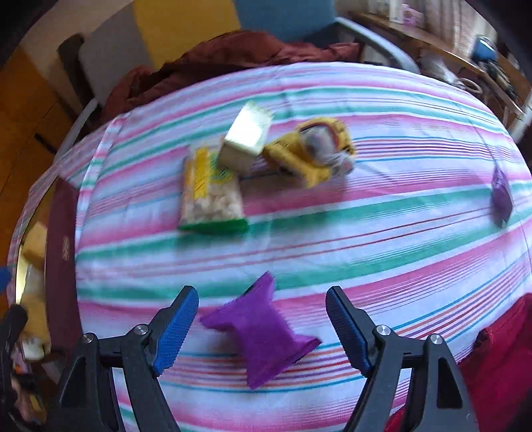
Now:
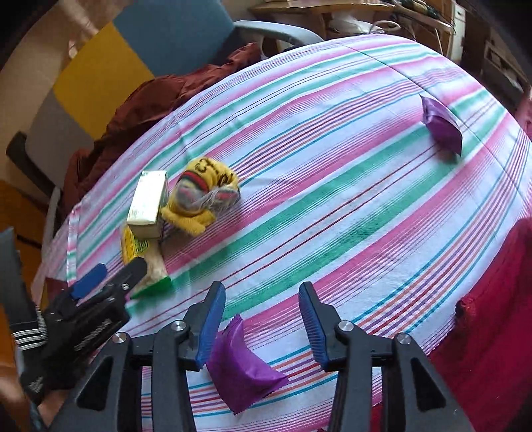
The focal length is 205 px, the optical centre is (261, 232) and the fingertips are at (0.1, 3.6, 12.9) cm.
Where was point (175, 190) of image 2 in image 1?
[304, 134]
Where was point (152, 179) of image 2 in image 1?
[259, 113]
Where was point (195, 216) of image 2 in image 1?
[315, 168]
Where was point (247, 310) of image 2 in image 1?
[332, 283]
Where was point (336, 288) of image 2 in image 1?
[412, 286]
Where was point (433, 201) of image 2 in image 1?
[482, 248]
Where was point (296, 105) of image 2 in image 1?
[401, 119]
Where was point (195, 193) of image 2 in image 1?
[329, 146]
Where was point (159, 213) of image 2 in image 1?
[265, 148]
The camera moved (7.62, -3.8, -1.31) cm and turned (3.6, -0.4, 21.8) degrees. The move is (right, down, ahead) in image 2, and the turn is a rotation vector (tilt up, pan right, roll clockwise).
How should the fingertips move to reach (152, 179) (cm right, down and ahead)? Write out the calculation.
Same point in image 1: (259, 113)
Lens distortion: too large to triangulate
Depth ≈ 19.3 cm
Right of the camera ≈ -11.7 cm
Down from the camera ≈ -5.7 cm
Offset = (right, down, depth) − fingertips = (-11.7, -5.7, 19.3) − (0.1, 3.6, 12.9) = (-11.8, -9.3, 6.4) cm
If I closed now, would that point be between the fingertips? no
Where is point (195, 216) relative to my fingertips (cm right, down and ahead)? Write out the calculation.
Same point in image 1: (315, 168)
Lens distortion: small
With the camera's turn undone = (315, 168) rotated by (-3.6, 0.4, -21.8) degrees = (291, 166)
Parallax in x = 291 − 195 = 96 px
Pixels from centre = 291 − 261 = 30 px
Depth = (focal length × move right − pixels from centre × move ahead) ÷ parallax = (205 × 7.62 − 30 × (-1.31)) ÷ 96 = (1562.1 − (-39.3)) ÷ 96 = 1601.4 ÷ 96 = 16.7 cm
Right of the camera ≈ -5.6 cm
Down from the camera ≈ -1.3 cm
Offset = (right, down, depth) − fingertips = (-5.6, -1.3, 16.7) − (0.1, 3.6, 12.9) = (-5.7, -4.9, 3.8) cm
If I closed now, would that point be between the fingertips? no
